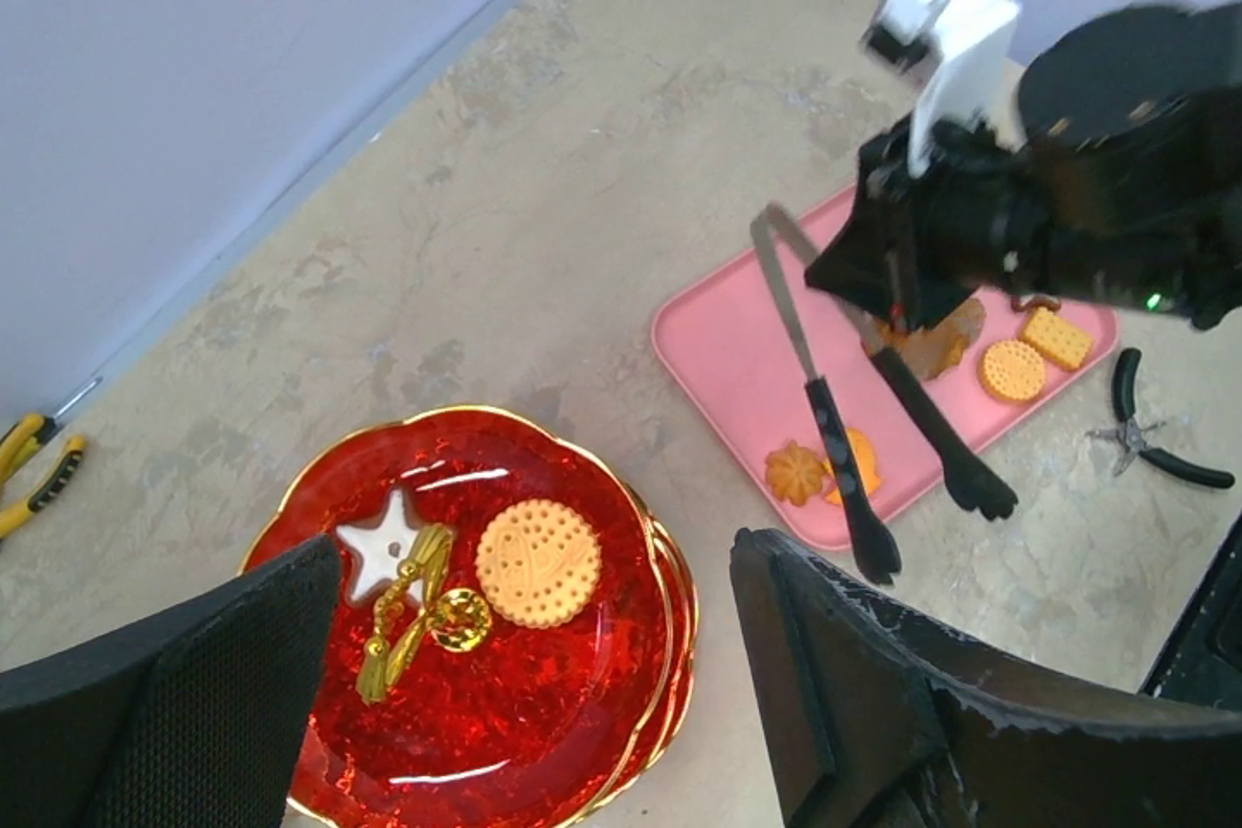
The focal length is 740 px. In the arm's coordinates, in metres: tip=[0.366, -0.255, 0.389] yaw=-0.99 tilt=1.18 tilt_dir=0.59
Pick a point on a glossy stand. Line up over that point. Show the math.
Glossy stand: pixel (570, 690)
Where the gripper would land: (574, 613)
Offset right in the image ≈ -0.002 m
Offset up in the image ≈ -0.027 m
Image right, in the arm's axes = (cos(yaw), sin(yaw)) = (cos(-0.99), sin(-0.99)) = (0.549, -0.836)
Image up, in the arm's axes = (-sin(yaw), cos(yaw)) = (0.836, 0.549)
Move = offset right · image right + offset up · image up = -0.002 · (0.549, -0.836) + (-0.027) · (0.836, 0.549) = (-0.024, -0.013) m
Target = tip + move = (0.366, -0.255) + (-0.024, -0.013) = (0.342, -0.268) m
Length of the move = √((-0.024)² + (-0.013)²) = 0.027 m
Lined up to begin with (within 0.02 m)? 0.027 ≥ 0.02, so no
